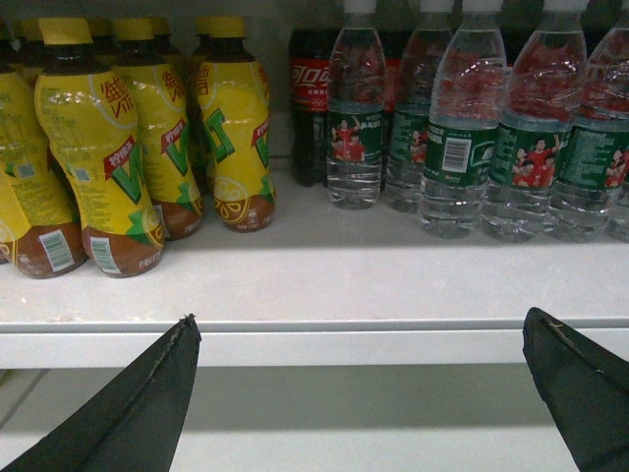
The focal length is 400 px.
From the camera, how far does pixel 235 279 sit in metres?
0.356

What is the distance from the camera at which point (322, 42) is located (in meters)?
0.436

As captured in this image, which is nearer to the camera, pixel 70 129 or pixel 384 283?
pixel 70 129

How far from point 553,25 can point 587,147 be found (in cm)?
11.2

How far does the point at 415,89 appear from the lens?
403 millimetres

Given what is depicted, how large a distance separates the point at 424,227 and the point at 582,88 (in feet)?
0.615

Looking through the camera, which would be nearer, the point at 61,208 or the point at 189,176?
the point at 61,208

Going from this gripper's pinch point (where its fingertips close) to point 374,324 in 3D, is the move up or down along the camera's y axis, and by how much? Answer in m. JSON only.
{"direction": "down", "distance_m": 0.039}

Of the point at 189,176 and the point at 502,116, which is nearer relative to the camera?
the point at 502,116

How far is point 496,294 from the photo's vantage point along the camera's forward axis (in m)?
0.338

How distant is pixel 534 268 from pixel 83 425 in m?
0.386

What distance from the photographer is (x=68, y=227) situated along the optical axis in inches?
13.77

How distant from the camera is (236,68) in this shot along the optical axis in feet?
1.142

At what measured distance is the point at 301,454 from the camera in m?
0.470

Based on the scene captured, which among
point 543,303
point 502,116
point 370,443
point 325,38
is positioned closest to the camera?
point 543,303

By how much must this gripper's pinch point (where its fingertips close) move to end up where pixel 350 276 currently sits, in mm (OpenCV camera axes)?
(17, 6, 262)

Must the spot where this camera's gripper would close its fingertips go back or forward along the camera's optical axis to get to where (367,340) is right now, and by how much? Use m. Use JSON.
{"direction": "forward", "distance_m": 0.207}

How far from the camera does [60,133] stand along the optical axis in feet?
0.932

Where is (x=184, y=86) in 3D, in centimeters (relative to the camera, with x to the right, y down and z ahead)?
(-12.8, -15.0, 36.7)

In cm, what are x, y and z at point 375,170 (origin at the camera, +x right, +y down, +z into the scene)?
(6.2, -8.7, 45.6)

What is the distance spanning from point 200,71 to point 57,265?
0.708ft

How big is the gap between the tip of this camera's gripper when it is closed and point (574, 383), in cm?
4.8

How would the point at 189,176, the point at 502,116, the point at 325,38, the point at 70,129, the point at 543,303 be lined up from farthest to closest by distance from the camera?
the point at 325,38 → the point at 189,176 → the point at 502,116 → the point at 543,303 → the point at 70,129

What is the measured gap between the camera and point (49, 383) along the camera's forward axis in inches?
21.43

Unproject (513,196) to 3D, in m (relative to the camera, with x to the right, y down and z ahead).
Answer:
(0.187, -0.049, 0.384)

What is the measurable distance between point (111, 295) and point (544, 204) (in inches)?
16.20

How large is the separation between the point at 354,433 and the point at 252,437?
127 mm
